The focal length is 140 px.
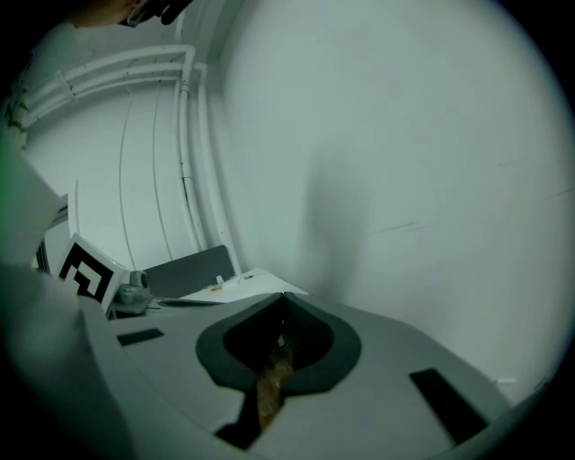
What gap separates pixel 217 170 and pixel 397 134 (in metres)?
1.172

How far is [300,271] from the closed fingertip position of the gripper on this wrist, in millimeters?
648

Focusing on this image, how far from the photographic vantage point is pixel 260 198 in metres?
0.861

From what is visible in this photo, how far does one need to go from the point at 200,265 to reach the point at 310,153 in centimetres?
89.6

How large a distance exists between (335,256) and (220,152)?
120.2 centimetres

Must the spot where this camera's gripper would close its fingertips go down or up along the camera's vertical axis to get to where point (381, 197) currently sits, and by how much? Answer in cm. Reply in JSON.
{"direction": "up", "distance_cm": 13.6}

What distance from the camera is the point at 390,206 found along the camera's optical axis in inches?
11.89

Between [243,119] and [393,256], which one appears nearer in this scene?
[393,256]

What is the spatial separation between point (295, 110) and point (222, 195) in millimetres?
825

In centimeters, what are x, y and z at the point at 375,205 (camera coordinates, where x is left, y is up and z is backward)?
(-24.7, 6.3, -33.6)

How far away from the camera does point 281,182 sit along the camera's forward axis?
2.116 feet

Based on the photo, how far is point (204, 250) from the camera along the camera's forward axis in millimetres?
815

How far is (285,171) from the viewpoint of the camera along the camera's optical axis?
1.977 ft

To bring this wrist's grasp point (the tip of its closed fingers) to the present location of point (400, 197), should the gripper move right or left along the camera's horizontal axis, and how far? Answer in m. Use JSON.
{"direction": "right", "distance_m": 0.291}

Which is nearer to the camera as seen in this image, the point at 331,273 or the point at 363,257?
the point at 363,257

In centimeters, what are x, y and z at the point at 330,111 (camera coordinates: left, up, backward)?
(-14.1, 37.2, -34.5)

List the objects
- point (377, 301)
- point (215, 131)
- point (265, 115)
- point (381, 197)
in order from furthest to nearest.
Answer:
point (215, 131) > point (265, 115) > point (377, 301) > point (381, 197)

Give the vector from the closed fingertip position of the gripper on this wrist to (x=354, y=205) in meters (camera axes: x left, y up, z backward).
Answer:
(-0.216, 0.123, -0.281)

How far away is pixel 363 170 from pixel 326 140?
0.536ft

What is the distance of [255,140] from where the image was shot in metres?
0.730

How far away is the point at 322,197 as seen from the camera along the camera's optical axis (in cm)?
47.8

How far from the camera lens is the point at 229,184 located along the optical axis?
105.7cm

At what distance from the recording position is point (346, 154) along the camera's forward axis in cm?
35.8

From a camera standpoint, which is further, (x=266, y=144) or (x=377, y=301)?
(x=266, y=144)

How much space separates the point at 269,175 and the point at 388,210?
0.586 meters

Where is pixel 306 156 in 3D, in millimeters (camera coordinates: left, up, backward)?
(-80, 272, -482)

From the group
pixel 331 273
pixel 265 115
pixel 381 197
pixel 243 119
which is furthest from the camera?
pixel 243 119
